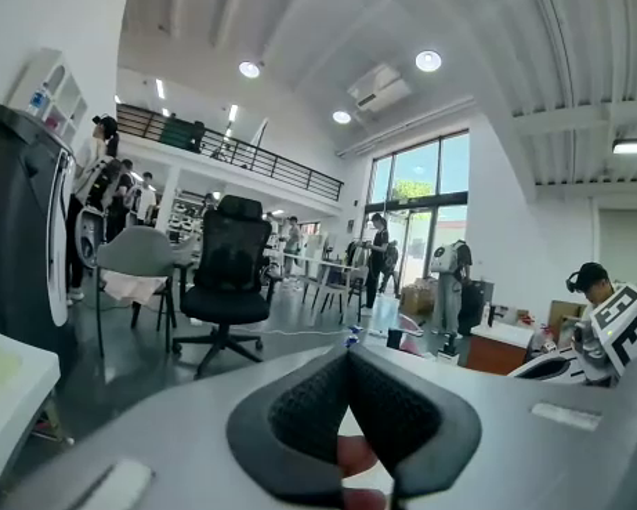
Depth estimate for pixel 518,255, please.
A) 1.49 m B) 0.50 m C) 0.87 m D) 2.57 m
D) 2.57 m
Range to pixel 427,282?
A) 3.99 m B) 1.07 m C) 2.07 m
A) 3.99 m
Give the depth of pixel 344,209 relative to the camera.
A) 22.51 m B) 6.92 m C) 12.48 m
B) 6.92 m
What depth would a depth sensor at the camera report for pixel 241,93?
A) 3.35 m B) 2.26 m C) 1.52 m D) 4.97 m
D) 4.97 m
I want to know how far pixel 206,90 is from the camera.
A) 6.77 m B) 4.57 m
B) 4.57 m
Guess how far pixel 538,296 is from the lens.
A) 2.23 m B) 4.22 m C) 15.01 m D) 7.96 m
A) 2.23 m
